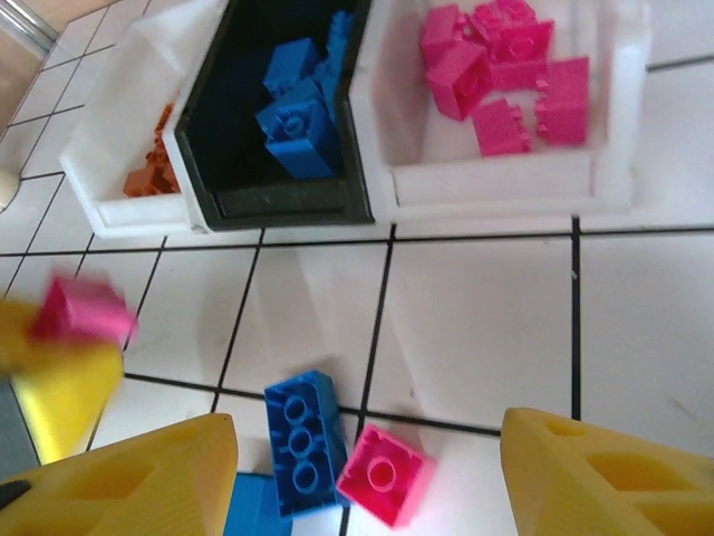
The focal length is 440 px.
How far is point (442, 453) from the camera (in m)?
0.205
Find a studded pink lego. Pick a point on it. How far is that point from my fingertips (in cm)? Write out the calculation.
Where the fingertips would meet: pixel (366, 435), depth: about 9.3 cm
Studded pink lego: pixel (387, 475), depth: about 19.2 cm
Ahead = object depth - fingertip depth = 19.2 - 9.3 = 9.9 cm
Right of the fingertips: about 1.1 cm
Down from the fingertips: about 5.4 cm
Total distance = sqrt(ahead^2 + right^2 + down^2) = sqrt(9.9^2 + 1.1^2 + 5.4^2) = 11.3 cm
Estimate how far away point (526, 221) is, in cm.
23.3
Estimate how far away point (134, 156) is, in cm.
36.6
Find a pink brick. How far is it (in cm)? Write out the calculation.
Position in the image: (502, 134)
Edges: (476, 136), (522, 123)
Size in the image = sqrt((522 - 476)^2 + (136 - 123)^2) = 48 px
Physical size: about 2.4 cm
Distance = focal length * physical size / size in the image = 440 * 2.4 / 48 = 22.0 cm
